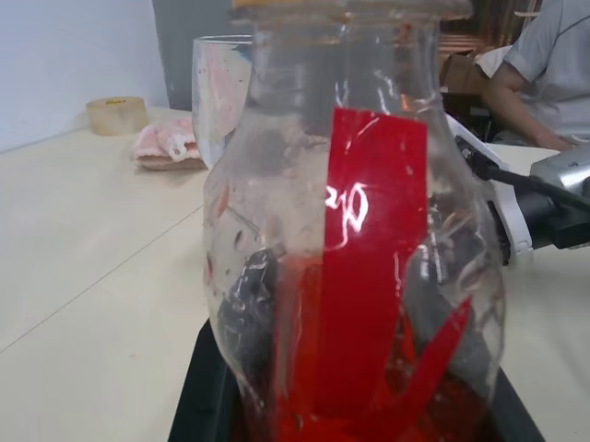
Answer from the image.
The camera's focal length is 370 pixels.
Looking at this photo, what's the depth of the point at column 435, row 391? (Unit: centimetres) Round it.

Roughly 6 cm.

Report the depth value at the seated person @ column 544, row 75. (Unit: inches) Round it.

Roughly 35 in from the viewpoint.

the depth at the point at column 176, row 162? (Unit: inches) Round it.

The depth is 18 in.

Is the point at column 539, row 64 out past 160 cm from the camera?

No.

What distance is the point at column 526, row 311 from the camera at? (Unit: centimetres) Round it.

The point at column 526, row 311 sits about 25 cm away.

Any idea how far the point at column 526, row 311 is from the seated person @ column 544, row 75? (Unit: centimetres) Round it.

It's about 91 cm.

